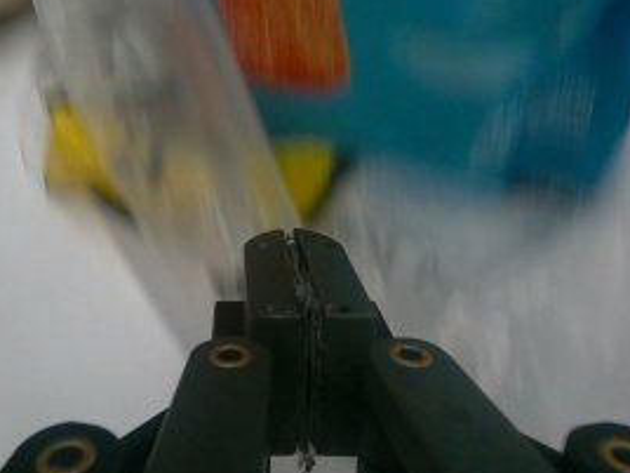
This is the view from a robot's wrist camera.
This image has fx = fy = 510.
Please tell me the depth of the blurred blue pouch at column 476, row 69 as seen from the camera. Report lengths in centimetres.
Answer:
~12.0 cm
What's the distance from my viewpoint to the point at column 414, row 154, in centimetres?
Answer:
~14.5 cm
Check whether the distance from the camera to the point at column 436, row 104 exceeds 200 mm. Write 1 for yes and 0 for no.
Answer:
0
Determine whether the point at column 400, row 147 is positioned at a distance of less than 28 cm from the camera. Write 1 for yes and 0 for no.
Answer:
1
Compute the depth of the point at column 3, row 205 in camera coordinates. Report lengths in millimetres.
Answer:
~173 mm
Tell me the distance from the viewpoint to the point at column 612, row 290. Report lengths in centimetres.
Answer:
~14.1 cm
